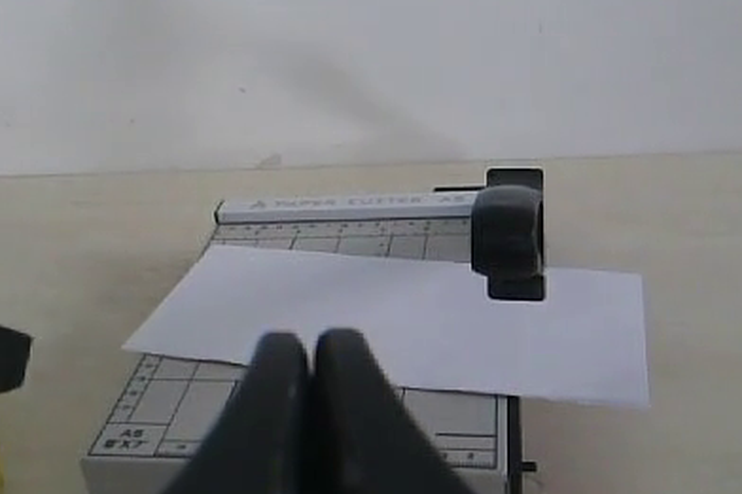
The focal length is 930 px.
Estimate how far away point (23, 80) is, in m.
0.752
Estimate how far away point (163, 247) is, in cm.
64.6
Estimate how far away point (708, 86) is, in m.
0.645
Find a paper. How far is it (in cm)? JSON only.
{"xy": [572, 347], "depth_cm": 41.9}
